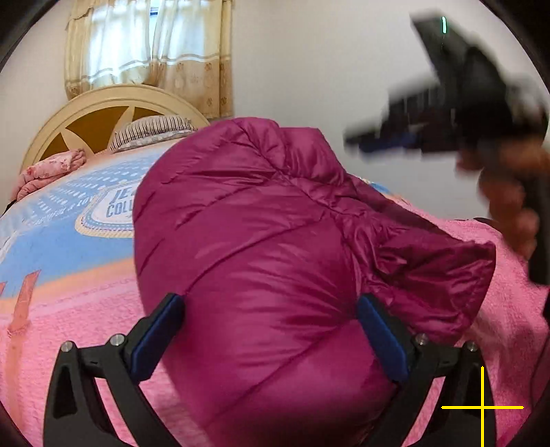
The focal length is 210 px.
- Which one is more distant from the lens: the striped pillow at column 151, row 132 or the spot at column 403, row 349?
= striped pillow at column 151, row 132
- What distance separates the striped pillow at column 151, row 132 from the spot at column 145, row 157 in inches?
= 18.8
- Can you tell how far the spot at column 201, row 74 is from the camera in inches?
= 51.2
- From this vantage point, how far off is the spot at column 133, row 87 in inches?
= 40.7
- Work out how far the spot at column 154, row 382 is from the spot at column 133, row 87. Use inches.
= 70.2
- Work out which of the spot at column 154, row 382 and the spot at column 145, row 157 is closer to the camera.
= spot at column 154, row 382
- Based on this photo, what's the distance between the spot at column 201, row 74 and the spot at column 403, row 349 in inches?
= 76.3
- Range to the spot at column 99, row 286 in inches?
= 8.8
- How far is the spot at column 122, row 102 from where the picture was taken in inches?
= 41.2
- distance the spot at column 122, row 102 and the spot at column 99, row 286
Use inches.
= 62.6
